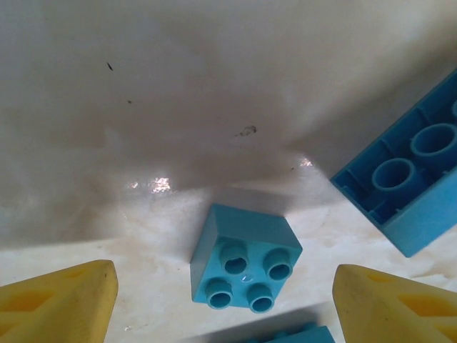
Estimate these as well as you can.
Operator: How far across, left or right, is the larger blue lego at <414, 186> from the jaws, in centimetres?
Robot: Close to 5.7 cm to the right.
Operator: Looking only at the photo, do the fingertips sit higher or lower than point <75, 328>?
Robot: The fingertips are higher in the photo.
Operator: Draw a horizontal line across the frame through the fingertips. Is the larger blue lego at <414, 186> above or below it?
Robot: The larger blue lego at <414, 186> appears above the fingertips in the frame.
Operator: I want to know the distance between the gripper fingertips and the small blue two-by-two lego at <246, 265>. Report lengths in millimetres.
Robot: It measures 8 mm.
